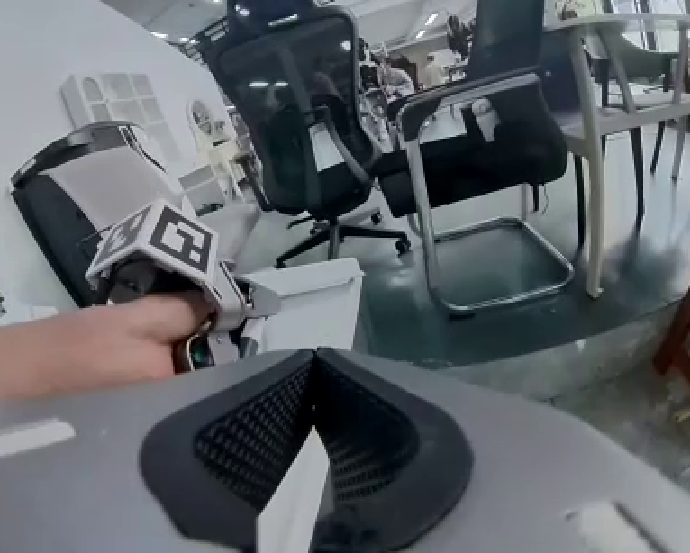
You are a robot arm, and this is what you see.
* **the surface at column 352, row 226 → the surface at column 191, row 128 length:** 305 cm
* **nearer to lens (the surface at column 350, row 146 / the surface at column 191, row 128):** the surface at column 350, row 146
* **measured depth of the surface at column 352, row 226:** 122 cm
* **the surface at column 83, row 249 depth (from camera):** 87 cm
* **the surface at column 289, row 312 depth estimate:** 35 cm
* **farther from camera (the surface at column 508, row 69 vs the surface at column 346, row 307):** the surface at column 508, row 69
